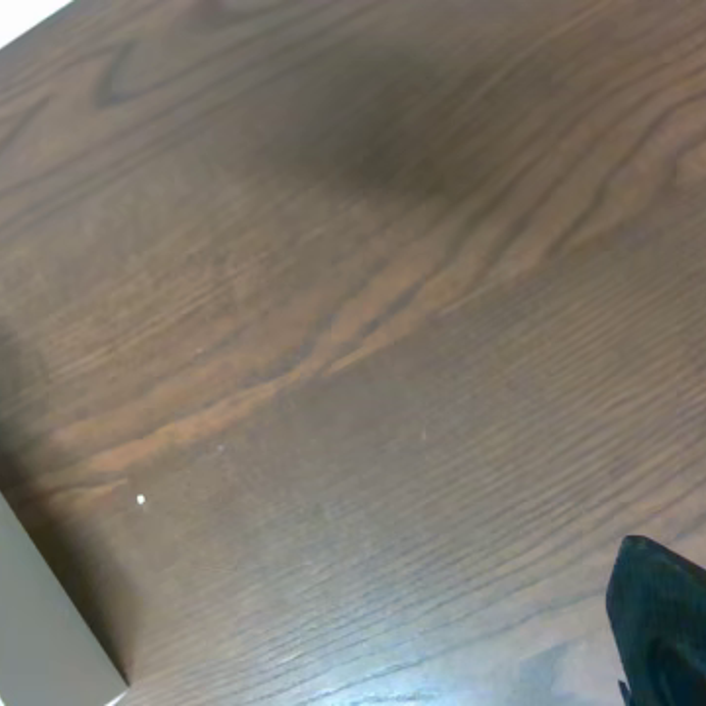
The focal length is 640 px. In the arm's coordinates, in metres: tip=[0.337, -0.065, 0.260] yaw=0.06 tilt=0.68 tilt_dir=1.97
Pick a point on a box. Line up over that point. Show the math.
Box: at (46, 665)
Going straight down, the gripper lands at: (426, 510)
Error right in the image ≈ -0.199 m
Error up in the image ≈ -0.082 m
Image right, in the arm's axes = (cos(yaw), sin(yaw)) = (cos(0.06), sin(0.06)) = (0.998, 0.060)
Image up, in the arm's axes = (-sin(yaw), cos(yaw)) = (-0.060, 0.998)
Move = error right * image right + error up * image up = -0.199 * (0.998, 0.060) + (-0.082) * (-0.060, 0.998) = (-0.194, -0.094) m
New position = tip + move = (0.337, -0.065) + (-0.194, -0.094) = (0.143, -0.159) m
Length of the move = sqrt((-0.194)^2 + (-0.094)^2) = 0.216 m
Lined up before moving (within 0.02 m)? 0.216 >= 0.02, so no
